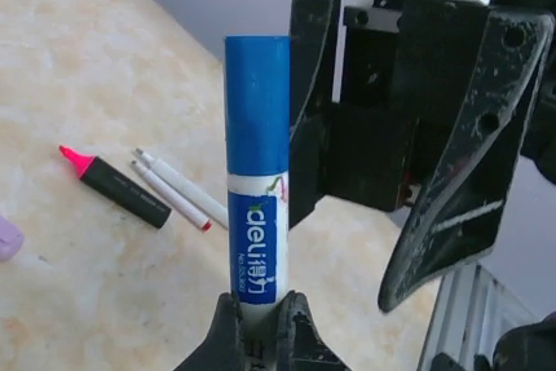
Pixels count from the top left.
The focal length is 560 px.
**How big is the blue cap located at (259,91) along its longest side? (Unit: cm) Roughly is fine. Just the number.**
3

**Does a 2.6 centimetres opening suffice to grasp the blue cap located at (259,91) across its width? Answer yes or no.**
yes

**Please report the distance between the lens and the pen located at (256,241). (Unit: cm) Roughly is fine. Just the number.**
13

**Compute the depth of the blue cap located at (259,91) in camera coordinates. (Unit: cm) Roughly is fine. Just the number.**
12

